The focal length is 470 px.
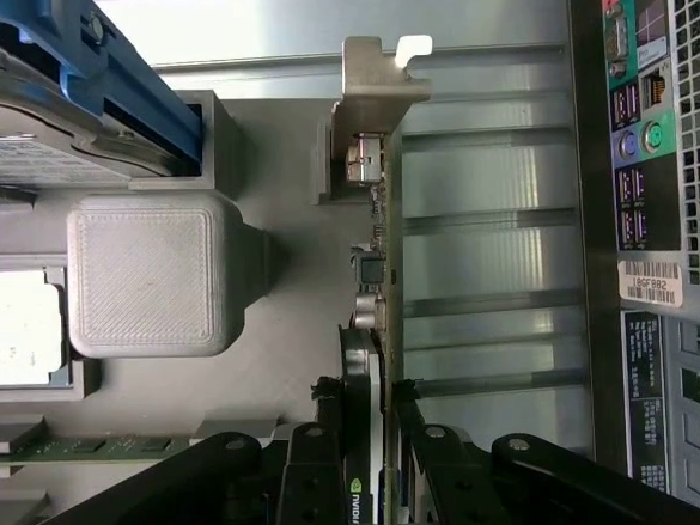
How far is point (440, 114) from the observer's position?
0.738 ft

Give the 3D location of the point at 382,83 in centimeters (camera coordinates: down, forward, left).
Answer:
(-4.5, 11.9, -0.8)

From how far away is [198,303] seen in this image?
0.08 meters

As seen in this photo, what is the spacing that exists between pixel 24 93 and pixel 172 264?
0.149 ft

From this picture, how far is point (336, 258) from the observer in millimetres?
221

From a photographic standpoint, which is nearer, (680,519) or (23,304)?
(680,519)

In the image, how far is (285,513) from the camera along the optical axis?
2.99 inches

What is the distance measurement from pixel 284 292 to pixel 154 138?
4.04 inches

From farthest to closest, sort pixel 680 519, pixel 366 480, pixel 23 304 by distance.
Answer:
pixel 23 304 > pixel 366 480 > pixel 680 519

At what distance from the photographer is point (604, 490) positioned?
87mm

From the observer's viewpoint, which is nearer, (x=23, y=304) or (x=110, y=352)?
(x=110, y=352)

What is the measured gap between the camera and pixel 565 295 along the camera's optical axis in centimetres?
22.8

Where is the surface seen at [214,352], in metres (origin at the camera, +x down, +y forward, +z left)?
(0.016, 0.082, 0.024)

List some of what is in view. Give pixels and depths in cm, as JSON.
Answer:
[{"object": "gpu", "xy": [361, 377], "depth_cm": 14.3}]

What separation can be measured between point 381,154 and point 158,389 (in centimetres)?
15.4

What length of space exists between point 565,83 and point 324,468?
21.4cm

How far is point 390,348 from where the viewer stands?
0.14 meters

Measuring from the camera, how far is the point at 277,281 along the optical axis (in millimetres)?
220
